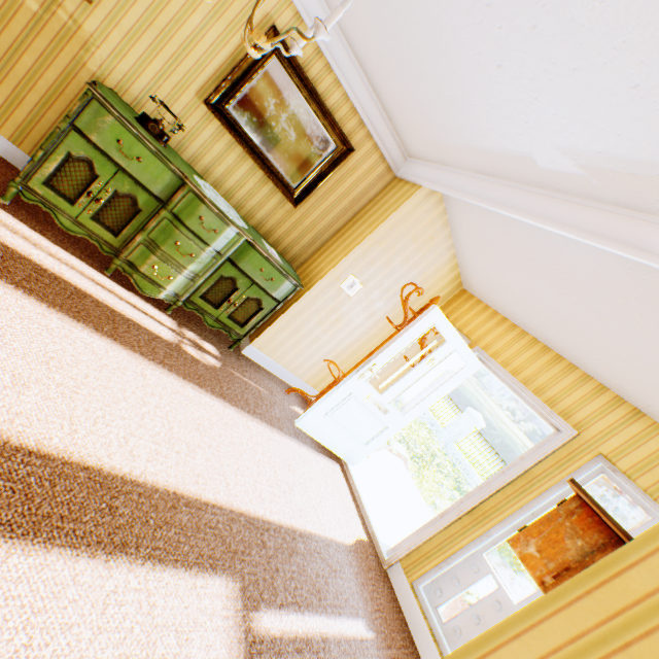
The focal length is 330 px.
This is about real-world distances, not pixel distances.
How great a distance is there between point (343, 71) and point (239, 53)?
42.1 inches

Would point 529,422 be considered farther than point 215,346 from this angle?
Yes

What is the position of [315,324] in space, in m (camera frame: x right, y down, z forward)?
(-0.19, -0.06, 4.39)

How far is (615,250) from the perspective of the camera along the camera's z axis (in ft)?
6.56

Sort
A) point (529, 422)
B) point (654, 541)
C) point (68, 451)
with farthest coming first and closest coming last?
point (529, 422) > point (68, 451) > point (654, 541)

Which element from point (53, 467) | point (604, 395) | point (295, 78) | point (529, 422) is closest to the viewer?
point (53, 467)

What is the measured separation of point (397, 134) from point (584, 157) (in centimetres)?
242

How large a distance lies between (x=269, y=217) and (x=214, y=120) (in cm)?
113

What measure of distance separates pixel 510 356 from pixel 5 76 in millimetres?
5585

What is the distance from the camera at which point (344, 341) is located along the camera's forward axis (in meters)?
4.70

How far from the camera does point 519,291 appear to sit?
3.57 m

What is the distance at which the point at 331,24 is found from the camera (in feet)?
3.86

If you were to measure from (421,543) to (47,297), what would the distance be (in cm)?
388

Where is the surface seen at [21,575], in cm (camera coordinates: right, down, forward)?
(-119, 95, 127)

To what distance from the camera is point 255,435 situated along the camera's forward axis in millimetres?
3211

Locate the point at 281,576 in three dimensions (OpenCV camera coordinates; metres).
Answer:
(-0.33, 1.70, 2.27)

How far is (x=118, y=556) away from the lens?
5.18 feet

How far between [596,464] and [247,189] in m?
4.46

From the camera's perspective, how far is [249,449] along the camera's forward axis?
297 cm

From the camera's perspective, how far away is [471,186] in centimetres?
315

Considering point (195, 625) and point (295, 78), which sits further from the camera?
point (295, 78)

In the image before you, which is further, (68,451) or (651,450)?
(651,450)

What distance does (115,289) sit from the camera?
3053mm
